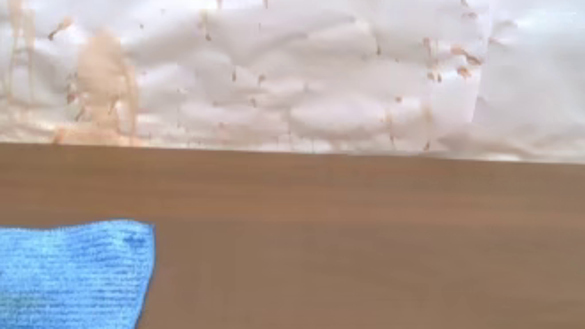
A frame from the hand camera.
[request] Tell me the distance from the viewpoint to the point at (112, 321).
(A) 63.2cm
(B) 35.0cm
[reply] B
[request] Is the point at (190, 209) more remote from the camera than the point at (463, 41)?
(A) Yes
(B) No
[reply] B
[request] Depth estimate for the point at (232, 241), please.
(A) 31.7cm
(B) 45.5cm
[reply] B
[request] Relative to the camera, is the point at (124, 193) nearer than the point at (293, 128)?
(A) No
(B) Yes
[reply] B
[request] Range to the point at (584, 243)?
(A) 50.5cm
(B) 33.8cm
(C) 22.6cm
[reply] A
